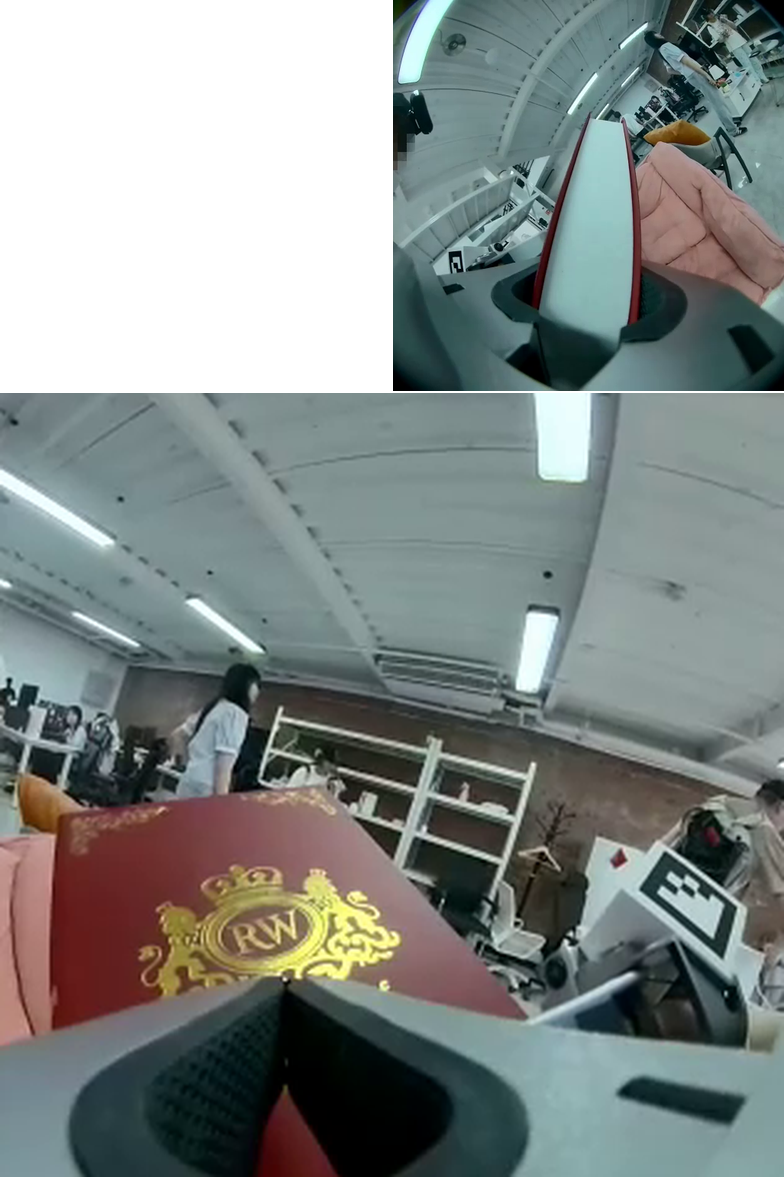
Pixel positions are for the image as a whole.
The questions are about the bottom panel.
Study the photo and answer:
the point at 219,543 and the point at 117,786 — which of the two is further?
the point at 117,786

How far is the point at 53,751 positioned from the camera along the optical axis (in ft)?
9.488

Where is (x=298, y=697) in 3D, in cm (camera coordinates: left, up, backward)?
(126.1, 125.2, -506.2)

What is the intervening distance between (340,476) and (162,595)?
9.640ft

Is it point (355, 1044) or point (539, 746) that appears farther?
point (539, 746)

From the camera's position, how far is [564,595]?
2.638 metres

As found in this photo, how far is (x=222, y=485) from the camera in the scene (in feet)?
6.661

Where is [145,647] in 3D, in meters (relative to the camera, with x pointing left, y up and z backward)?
(3.335, 2.018, -4.300)

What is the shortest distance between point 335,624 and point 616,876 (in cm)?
409.4

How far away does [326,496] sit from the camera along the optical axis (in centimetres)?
211.9

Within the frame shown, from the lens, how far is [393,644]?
422.1 cm

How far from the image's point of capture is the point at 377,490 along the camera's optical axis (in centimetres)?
203.6

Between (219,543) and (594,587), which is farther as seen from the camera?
(219,543)

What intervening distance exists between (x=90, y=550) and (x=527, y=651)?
4370mm

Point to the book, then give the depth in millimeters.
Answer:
[236, 932], 133 millimeters

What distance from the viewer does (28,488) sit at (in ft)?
4.274

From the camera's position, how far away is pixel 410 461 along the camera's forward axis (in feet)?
5.801

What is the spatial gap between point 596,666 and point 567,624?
68.9 centimetres
